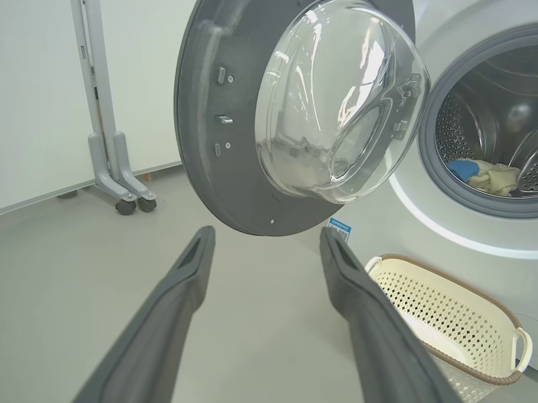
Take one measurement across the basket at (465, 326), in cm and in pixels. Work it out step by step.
True size: about 28.5 cm
Opposite edges: (416, 261), (508, 384)
Apparent size = sqrt((508 - 416)^2 + (384 - 261)^2) = 154 px
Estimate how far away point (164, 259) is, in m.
0.78
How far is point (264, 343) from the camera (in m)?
0.59
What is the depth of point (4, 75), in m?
0.69
